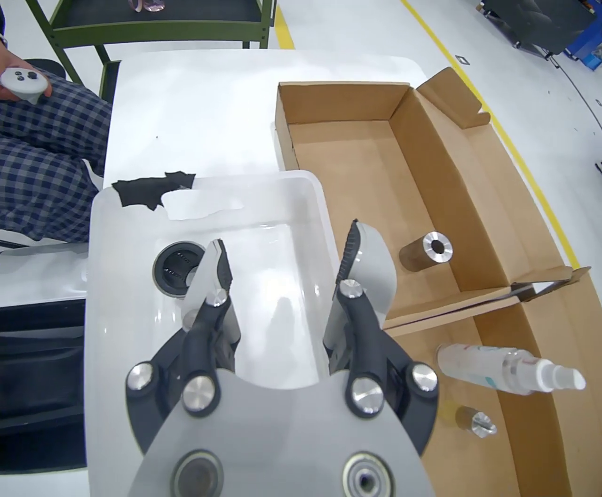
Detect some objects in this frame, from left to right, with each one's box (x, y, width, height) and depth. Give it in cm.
green metal cart: [25, 0, 247, 96], 57.7 cm
white plastic bin: [85, 171, 254, 324], 29.7 cm
cardboard box: [276, 68, 326, 429], 36.4 cm
metal cylinder: [399, 231, 54, 41], 27.1 cm
white spray bottle: [436, 344, 150, 51], 17.5 cm
metal cylinder: [455, 406, 42, 32], 21.3 cm

